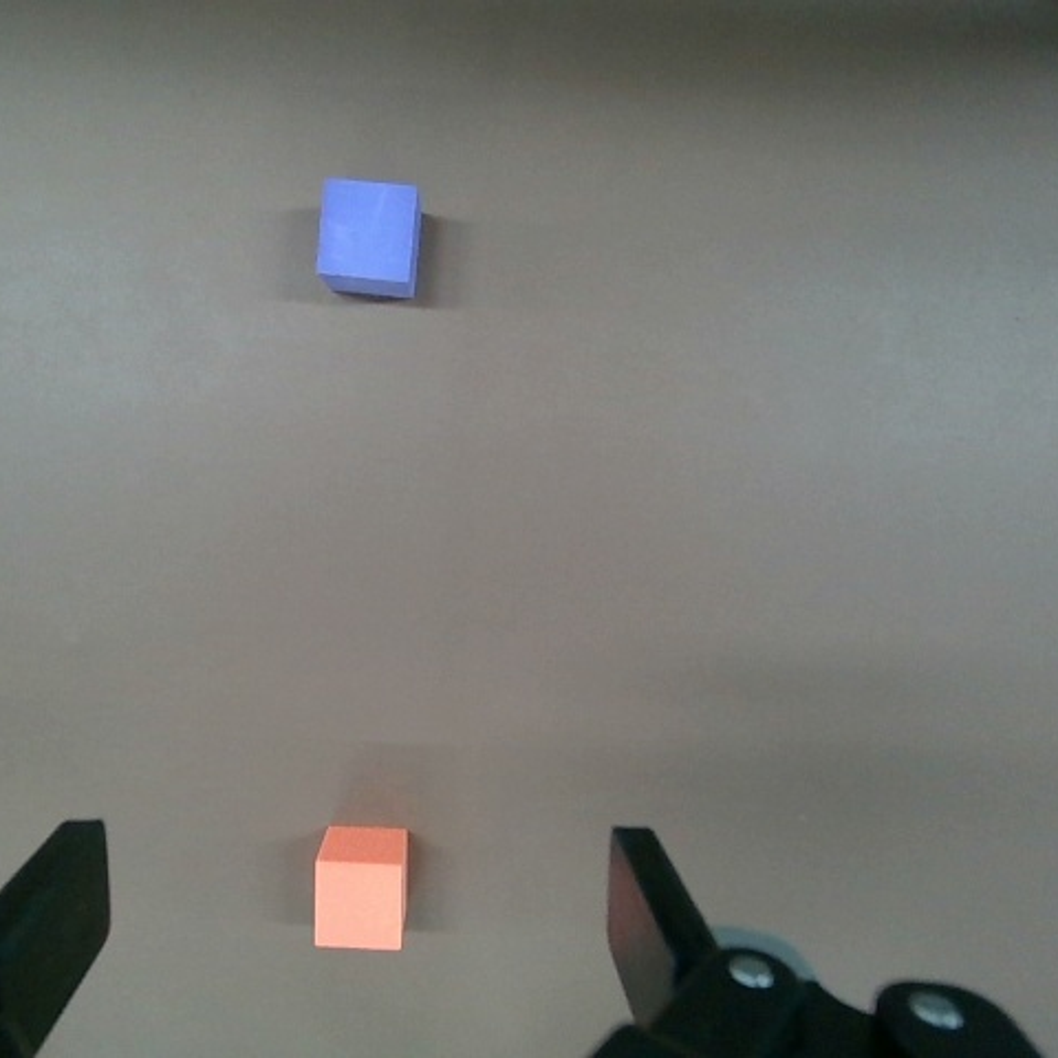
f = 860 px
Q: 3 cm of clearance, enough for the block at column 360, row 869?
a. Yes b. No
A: b.
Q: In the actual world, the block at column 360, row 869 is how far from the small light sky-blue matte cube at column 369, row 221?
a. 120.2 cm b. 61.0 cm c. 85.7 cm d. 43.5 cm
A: d.
